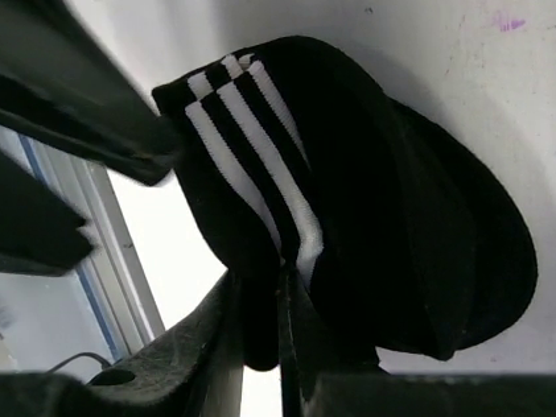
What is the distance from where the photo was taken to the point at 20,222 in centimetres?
8.7

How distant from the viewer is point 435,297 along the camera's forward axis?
11.0cm

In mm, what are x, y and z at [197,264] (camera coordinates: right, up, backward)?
(-33, -23, -212)

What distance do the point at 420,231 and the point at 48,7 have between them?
0.080 metres

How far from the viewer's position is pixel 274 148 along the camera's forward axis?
0.414 ft

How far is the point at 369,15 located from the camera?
109mm

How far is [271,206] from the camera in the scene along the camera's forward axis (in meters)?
0.131

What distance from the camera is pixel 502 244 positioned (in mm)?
106

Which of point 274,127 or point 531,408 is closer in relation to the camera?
point 531,408

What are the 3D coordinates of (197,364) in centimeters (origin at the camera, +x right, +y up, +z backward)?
(-1.3, -2.4, -8.0)

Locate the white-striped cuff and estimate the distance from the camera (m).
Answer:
(244, 151), 0.127 m

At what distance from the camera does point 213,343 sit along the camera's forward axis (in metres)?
0.090

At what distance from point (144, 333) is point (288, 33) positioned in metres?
0.211

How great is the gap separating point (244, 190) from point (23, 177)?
0.052 m

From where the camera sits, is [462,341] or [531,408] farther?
[462,341]

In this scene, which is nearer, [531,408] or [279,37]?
[531,408]

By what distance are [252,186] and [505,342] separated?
70mm

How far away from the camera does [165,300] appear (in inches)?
9.92
